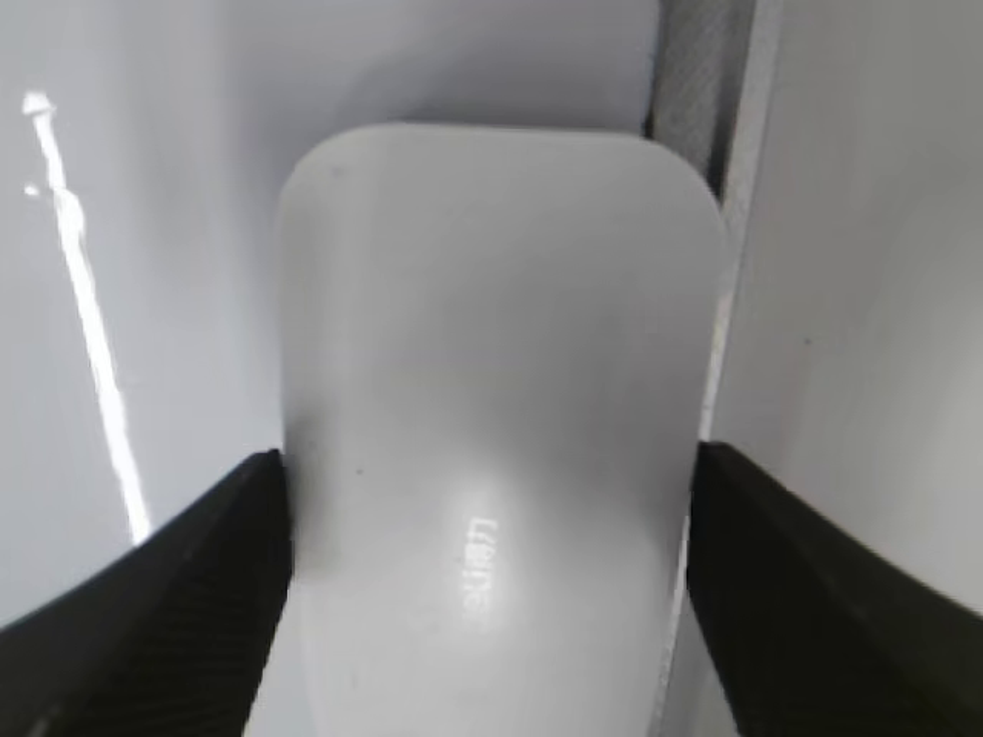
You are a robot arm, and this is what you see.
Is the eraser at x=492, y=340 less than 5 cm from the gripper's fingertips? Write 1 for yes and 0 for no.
1
